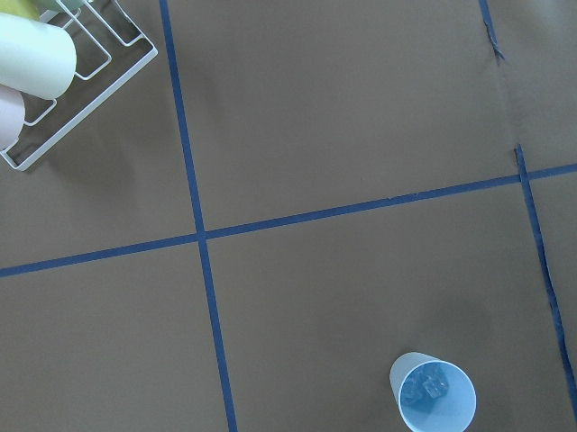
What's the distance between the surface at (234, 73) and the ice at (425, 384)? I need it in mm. Roughly 433 millimeters
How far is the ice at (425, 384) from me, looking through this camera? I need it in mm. Roughly 471 millimeters
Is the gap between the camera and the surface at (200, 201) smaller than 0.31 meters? No
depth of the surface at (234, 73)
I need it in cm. Roughly 52.4 centimeters
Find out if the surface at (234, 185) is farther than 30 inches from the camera No
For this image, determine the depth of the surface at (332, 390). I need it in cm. Roughly 49.2 centimeters
